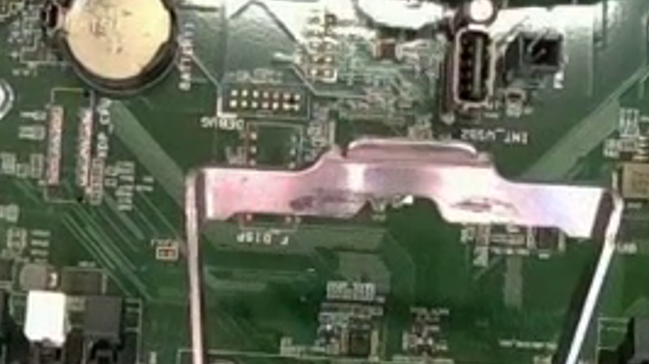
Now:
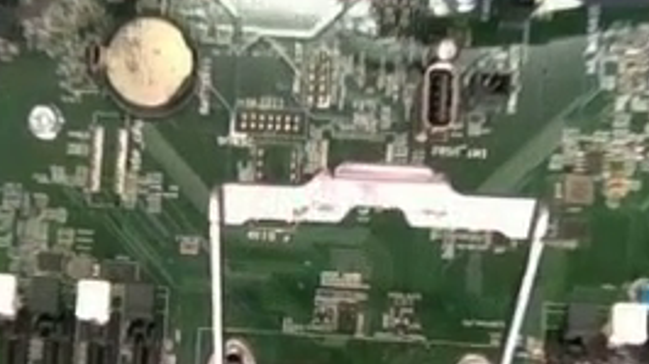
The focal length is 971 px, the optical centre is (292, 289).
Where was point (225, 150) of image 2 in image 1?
[211, 133]
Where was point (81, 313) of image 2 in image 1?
[32, 332]
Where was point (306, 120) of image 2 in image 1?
[308, 98]
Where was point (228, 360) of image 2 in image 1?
out of view
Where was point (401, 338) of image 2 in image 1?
[424, 362]
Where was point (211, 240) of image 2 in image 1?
[188, 241]
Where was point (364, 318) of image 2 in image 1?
[380, 338]
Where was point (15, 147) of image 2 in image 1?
out of view
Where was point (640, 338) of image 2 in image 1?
out of view
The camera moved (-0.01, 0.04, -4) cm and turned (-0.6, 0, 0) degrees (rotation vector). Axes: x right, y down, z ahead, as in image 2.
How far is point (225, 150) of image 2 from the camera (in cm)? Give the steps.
Match in image 1: (211, 133)
Lens distortion: small
Without the rotation = (211, 133) rotated by (0.6, 0, 0) degrees = (211, 123)
Shift in y = 123 - 150 = -27 px
Pixels from centre = 123 - 289 = -166 px
Depth = (focal length * move down - pixels from centre * move ahead) / shift = (971 * 0.04 - (-166) * (-4)) / (-27) = (38.84 - 664) / (-27) = -625.16 / (-27) = 23.2 cm
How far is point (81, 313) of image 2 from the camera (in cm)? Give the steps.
Match in image 1: (32, 332)
Lens distortion: small
Without the rotation = (32, 332) rotated by (0.6, 0, 0) degrees = (32, 322)
Shift in x = 32 - 81 = -49 px
Pixels from centre = 32 - 292 = -260 px
Depth = (focal length * move right - pixels from centre * move ahead) / shift = (971 * (-0.01) - (-260) * (-4)) / (-49) = (-9.71 - 1040) / (-49) = -1049.71 / (-49) = 21.4 cm
